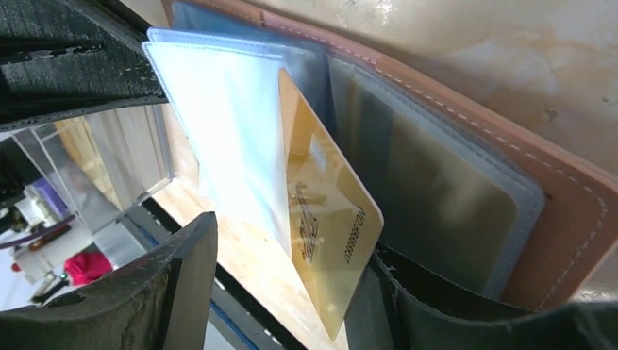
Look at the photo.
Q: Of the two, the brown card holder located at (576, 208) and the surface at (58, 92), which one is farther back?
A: surface at (58, 92)
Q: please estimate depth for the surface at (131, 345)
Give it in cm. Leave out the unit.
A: 6.4
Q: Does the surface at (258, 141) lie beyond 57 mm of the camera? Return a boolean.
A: True
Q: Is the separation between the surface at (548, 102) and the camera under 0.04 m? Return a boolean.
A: False
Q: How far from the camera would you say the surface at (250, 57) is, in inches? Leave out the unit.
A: 4.5
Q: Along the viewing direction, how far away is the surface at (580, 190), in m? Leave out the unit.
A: 0.083
